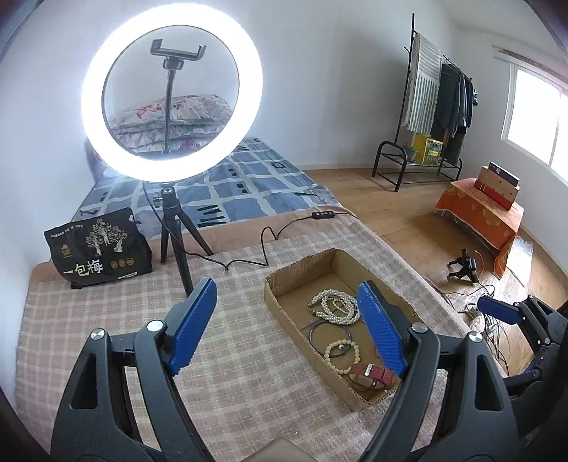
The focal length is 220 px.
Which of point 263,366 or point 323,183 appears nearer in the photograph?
point 263,366

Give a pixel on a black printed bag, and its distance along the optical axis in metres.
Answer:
[99, 249], 0.315 metres

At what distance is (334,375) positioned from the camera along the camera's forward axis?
220mm

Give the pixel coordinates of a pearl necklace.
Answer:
[334,307]

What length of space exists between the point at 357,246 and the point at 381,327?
467 millimetres

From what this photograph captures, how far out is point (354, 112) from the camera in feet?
5.637

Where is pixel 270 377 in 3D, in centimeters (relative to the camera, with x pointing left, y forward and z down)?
(2.1, 26.0, 22.1)

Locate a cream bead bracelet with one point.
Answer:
[336, 357]

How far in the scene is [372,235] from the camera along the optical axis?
0.561 metres

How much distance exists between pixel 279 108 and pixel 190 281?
1.492 meters

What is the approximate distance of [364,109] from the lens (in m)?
1.736

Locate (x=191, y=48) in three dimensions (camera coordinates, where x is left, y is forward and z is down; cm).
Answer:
(11.2, 18.1, -21.1)

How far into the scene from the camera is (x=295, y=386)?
0.248m

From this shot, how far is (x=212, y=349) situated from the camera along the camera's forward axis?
11.26 inches

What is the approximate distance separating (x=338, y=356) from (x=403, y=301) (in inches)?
5.62

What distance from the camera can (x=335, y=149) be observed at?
188.2 centimetres

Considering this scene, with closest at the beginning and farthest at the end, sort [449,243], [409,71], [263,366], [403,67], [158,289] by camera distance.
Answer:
[263,366] → [158,289] → [449,243] → [409,71] → [403,67]

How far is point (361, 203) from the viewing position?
1461 mm

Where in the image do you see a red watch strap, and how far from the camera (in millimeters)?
(373, 373), 213 millimeters

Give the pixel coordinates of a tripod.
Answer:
[172, 107]

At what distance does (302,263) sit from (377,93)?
2.019 meters

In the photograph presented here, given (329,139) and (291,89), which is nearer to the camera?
(291,89)

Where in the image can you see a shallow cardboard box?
[273, 297]
